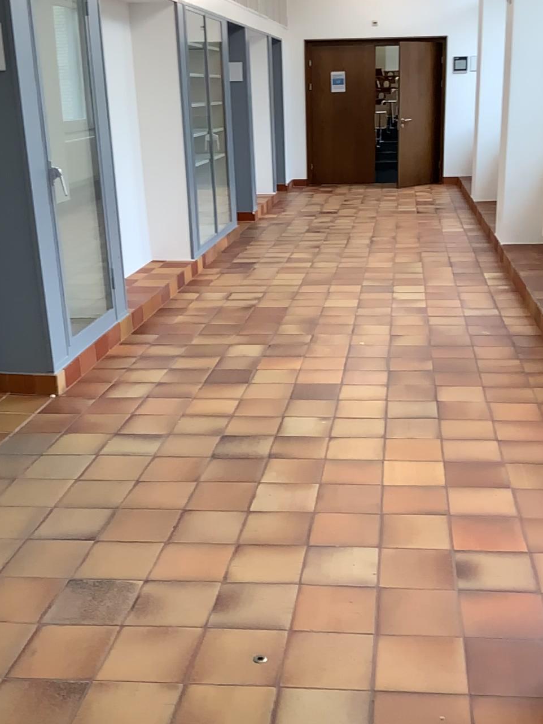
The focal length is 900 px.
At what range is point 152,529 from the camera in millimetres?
3233

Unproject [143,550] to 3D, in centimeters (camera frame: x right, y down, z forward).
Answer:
(-43, 64, 309)

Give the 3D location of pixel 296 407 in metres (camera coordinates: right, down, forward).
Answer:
(0.12, 0.22, 4.42)

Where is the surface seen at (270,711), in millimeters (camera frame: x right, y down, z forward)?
(-2, 880, 2254)

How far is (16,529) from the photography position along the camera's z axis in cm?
327

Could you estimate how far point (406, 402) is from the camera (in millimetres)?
4406

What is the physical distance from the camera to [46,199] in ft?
15.0

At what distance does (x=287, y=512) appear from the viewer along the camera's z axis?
3.33 metres

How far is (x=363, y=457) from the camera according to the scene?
379 centimetres

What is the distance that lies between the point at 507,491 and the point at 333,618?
1088mm

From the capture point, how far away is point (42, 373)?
477cm

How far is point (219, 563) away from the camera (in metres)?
2.98

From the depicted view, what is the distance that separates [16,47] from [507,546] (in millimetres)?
3153

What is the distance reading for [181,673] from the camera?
2.42m
